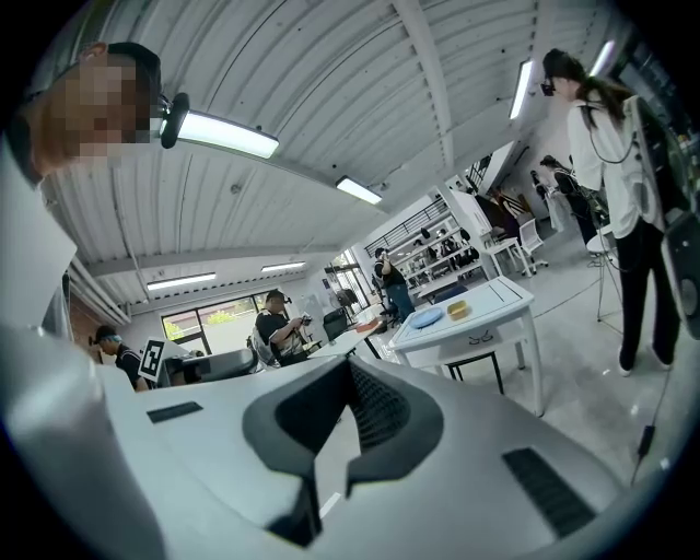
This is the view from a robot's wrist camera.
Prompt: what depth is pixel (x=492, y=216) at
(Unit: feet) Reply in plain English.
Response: Pixel (x=492, y=216) appears at a camera distance of 14.2 feet.

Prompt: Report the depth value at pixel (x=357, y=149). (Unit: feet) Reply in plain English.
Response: From the lens, pixel (x=357, y=149) is about 6.2 feet away.

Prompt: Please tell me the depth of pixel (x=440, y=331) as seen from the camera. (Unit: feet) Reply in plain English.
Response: From the lens, pixel (x=440, y=331) is about 2.5 feet away.

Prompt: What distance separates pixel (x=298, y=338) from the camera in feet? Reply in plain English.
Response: In camera coordinates, pixel (x=298, y=338) has a depth of 5.7 feet.

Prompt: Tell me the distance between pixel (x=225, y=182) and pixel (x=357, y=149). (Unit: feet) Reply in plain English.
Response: Measured in 3D, the distance from pixel (x=225, y=182) to pixel (x=357, y=149) is 5.5 feet.

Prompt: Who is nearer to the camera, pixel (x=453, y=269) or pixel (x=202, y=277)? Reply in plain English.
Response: In this photo, of pixel (x=453, y=269) and pixel (x=202, y=277), the one closer to the camera is pixel (x=202, y=277).

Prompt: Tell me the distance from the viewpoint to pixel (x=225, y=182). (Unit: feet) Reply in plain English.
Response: The depth at pixel (x=225, y=182) is 4.7 feet.

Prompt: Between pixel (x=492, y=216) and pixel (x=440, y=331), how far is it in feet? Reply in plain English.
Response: The real-world distance between pixel (x=440, y=331) and pixel (x=492, y=216) is approximately 19.7 feet.

